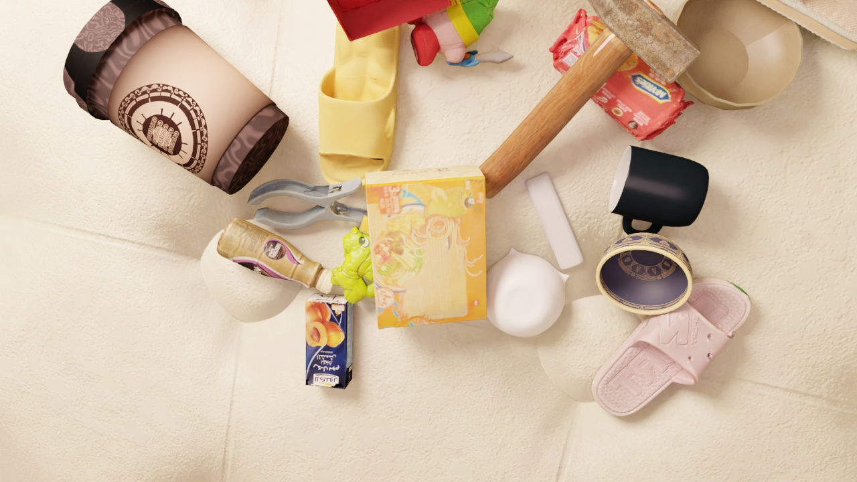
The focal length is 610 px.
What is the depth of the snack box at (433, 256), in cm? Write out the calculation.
Edges: (426, 168), (425, 324)
Physical span ≈ 19.9 cm
Span in the image = sqrt((426 - 425)^2 + (324 - 168)^2) = 156 px
Depth = focal length * physical span / span in the image = 610 * 19.9 / 156 = 77.8 cm
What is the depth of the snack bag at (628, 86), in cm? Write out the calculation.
Edges: (563, 31), (673, 124)
Physical span ≈ 17.3 cm
Span in the image = sqrt((673 - 563)^2 + (124 - 31)^2) = 144 px
Depth = focal length * physical span / span in the image = 610 * 17.3 / 144 = 73.3 cm
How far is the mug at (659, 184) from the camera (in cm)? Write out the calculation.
Edges: (611, 189), (708, 189)
Physical span ≈ 12.0 cm
Span in the image = 708 - 611 = 97 px
Depth = focal length * physical span / span in the image = 610 * 12.0 / 97 = 75.5 cm
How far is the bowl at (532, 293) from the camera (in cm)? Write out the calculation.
Edges: (514, 249), (514, 336)
Physical span ≈ 11.6 cm
Span in the image = 336 - 249 = 87 px
Depth = focal length * physical span / span in the image = 610 * 11.6 / 87 = 81.3 cm
